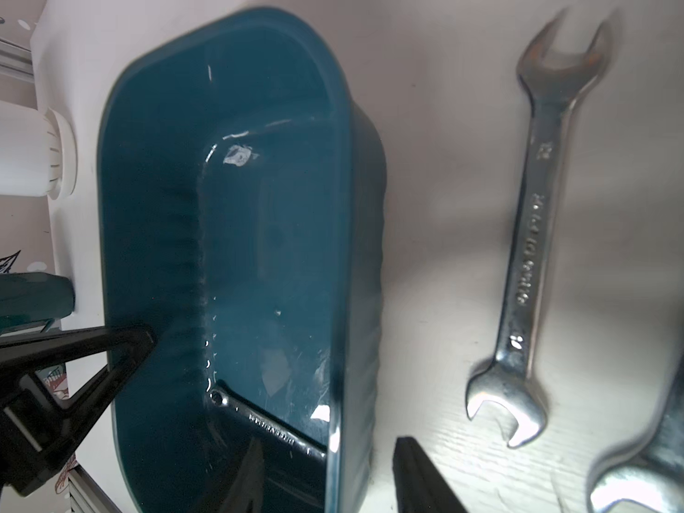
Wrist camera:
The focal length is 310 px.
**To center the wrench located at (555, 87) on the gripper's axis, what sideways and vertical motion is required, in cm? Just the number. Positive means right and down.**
(+8.4, -9.4)

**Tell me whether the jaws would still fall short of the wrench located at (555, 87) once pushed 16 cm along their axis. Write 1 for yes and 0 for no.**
0

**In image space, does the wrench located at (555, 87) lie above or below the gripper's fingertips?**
above

